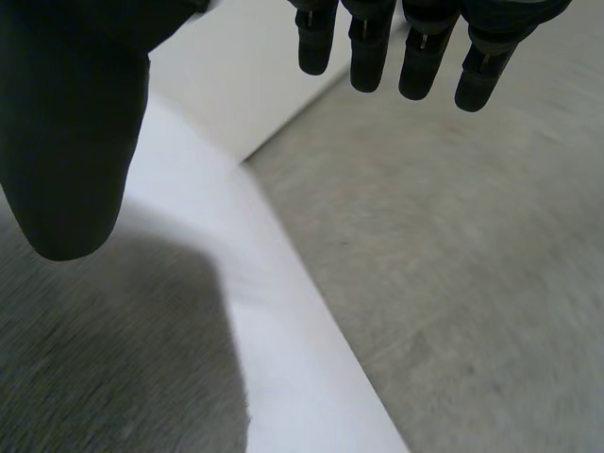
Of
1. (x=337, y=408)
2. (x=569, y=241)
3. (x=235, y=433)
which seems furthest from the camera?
(x=569, y=241)

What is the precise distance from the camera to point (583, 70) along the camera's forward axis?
633 millimetres

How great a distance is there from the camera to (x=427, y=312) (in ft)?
2.081

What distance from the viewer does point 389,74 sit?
83.3cm

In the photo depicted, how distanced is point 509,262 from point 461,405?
23.6cm

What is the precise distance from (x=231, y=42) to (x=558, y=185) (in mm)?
634

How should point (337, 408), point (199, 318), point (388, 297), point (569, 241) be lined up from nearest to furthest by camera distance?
1. point (199, 318)
2. point (337, 408)
3. point (569, 241)
4. point (388, 297)

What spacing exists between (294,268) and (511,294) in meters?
0.370

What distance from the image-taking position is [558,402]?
0.511 metres

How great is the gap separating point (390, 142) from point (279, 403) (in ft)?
1.887

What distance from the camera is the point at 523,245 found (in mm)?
594

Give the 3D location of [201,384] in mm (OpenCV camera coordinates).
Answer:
(-80, 132, 304)

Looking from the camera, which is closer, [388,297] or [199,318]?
[199,318]

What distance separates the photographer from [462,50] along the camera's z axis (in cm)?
76.2

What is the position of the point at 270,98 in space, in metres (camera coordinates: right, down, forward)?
(-0.065, -0.288, 0.857)

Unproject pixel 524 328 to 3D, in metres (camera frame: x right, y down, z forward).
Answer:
(0.341, 0.160, 0.558)

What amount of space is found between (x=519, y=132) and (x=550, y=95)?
82 mm

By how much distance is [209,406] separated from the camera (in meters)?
0.294

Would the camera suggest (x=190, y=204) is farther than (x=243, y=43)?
No

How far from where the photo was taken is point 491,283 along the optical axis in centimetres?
60.0

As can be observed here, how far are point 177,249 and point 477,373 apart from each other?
1.584 ft

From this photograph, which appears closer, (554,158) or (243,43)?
(554,158)

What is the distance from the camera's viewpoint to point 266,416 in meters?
0.341
